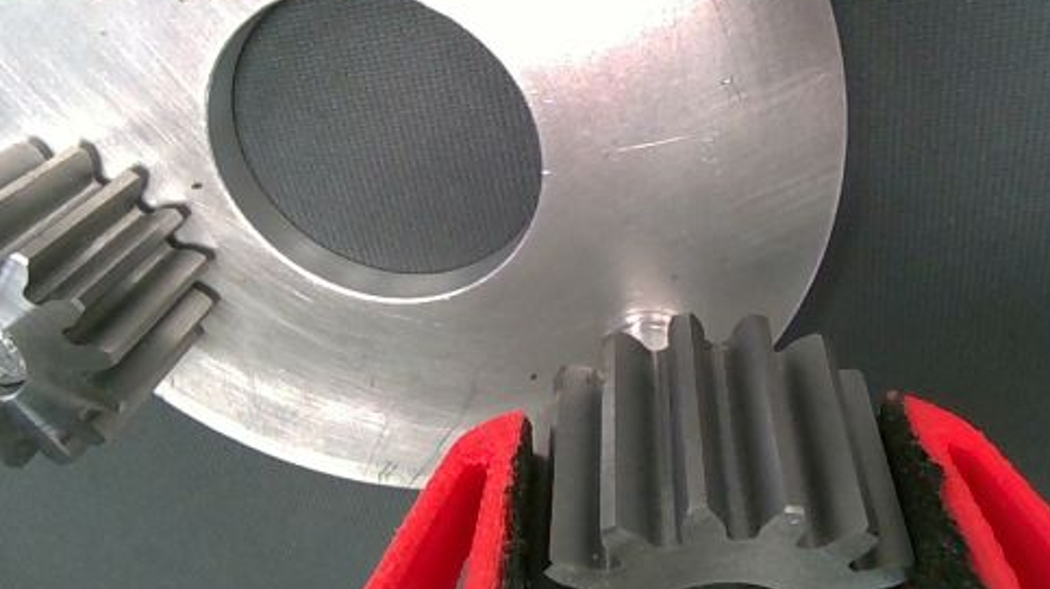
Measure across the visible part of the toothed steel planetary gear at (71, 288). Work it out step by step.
True size ≈ 4.2 cm
Edge pixels: (71, 151), (71, 459)
Apparent size = 459 - 151 = 308 px
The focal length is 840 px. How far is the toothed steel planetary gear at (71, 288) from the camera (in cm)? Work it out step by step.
Distance from the camera = focal length × true size / apparent size = 840 × 4.2 / 308 = 11.5 cm
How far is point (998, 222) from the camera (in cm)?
12.6
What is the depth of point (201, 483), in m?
0.16
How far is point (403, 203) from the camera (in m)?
0.13
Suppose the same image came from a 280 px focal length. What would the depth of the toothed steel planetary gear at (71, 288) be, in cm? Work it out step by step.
Distance from the camera = focal length × true size / apparent size = 280 × 4.2 / 308 = 3.8 cm
